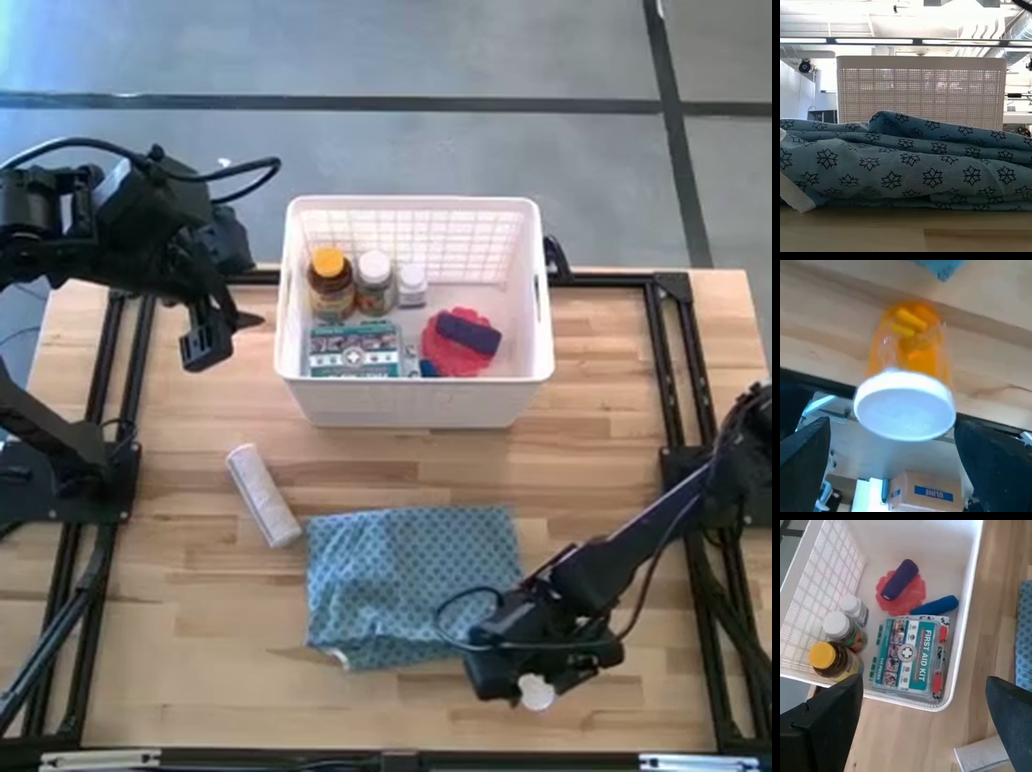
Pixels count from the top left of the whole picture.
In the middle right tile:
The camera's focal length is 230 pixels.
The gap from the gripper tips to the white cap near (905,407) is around 1.6 cm.
